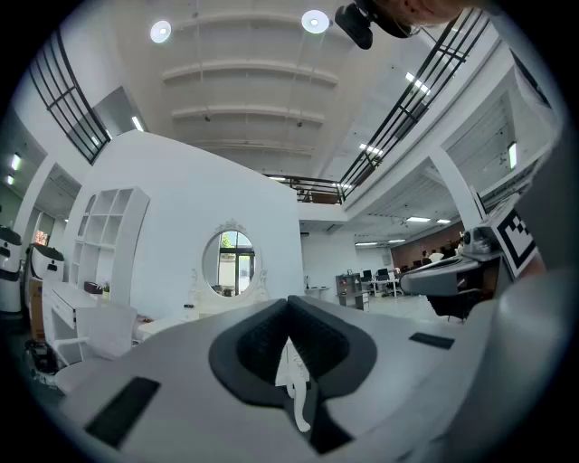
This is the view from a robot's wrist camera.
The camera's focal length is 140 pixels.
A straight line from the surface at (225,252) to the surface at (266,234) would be 0.40 m long.
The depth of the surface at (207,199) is 1.23 m.
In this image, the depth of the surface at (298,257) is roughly 1.23 m.
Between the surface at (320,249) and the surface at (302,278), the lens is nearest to the surface at (302,278).
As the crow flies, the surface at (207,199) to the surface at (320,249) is 3.45 m.
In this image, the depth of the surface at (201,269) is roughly 0.98 m.
